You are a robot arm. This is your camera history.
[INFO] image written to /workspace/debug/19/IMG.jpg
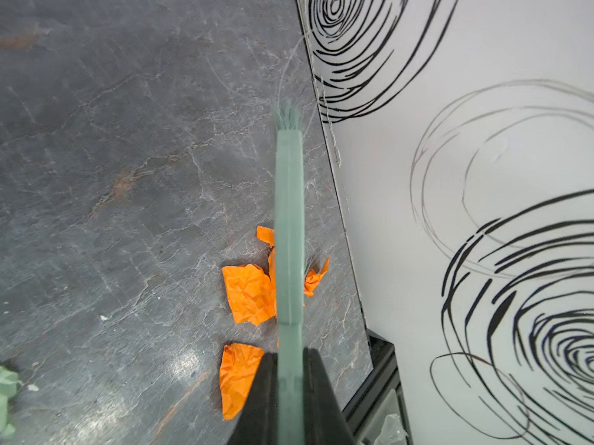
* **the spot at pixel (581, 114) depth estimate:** 23.0 centimetres
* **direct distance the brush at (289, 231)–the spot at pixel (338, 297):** 29.8 centimetres
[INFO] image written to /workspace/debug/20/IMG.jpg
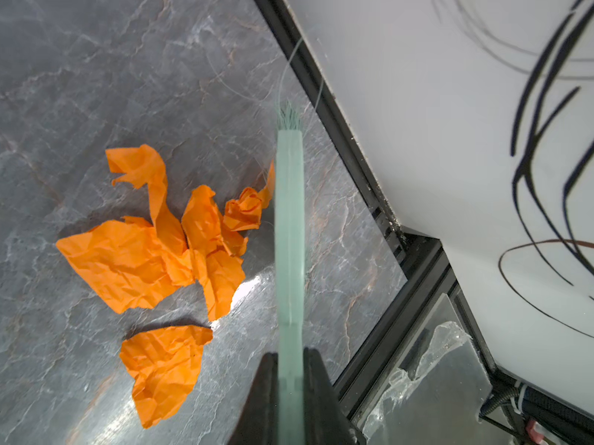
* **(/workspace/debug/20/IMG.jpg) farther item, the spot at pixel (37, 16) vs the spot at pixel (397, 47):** The spot at pixel (397, 47)
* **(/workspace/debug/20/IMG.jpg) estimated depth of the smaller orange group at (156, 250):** 15.7 centimetres
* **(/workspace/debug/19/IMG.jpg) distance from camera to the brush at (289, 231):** 7.7 centimetres
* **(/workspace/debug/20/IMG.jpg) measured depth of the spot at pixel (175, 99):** 16.4 centimetres
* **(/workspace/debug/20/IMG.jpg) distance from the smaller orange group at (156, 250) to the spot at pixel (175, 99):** 9.5 centimetres
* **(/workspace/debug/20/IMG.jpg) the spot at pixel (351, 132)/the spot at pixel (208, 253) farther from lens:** The spot at pixel (351, 132)
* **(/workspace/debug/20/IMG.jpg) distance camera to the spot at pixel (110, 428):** 16.3 centimetres
